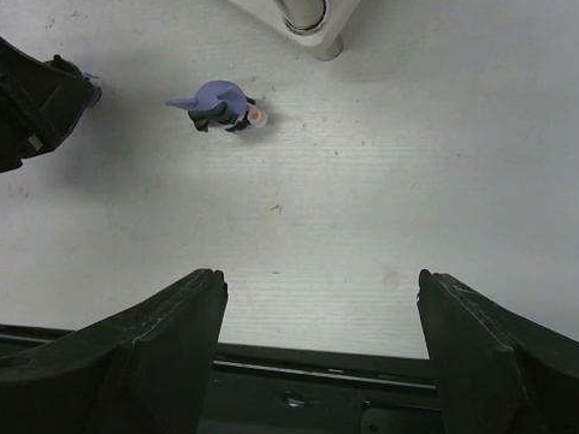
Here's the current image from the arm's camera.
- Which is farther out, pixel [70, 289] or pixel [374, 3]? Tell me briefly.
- Pixel [70, 289].
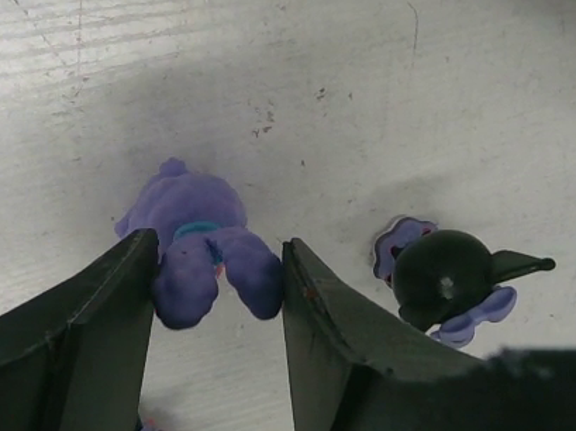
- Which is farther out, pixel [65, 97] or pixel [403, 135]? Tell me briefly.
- Pixel [403, 135].
